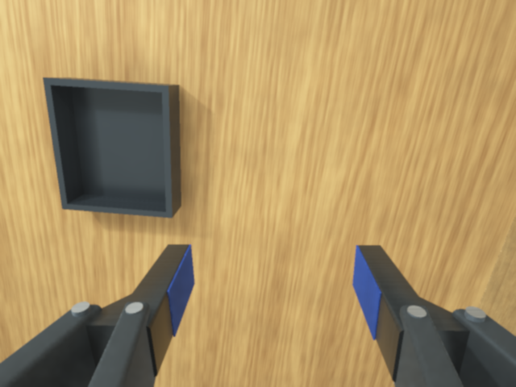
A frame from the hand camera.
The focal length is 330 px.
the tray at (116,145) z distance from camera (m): 0.394
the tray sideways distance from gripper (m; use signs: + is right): -0.184
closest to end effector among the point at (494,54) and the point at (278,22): point at (278,22)
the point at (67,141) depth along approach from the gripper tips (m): 0.249
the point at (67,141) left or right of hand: left
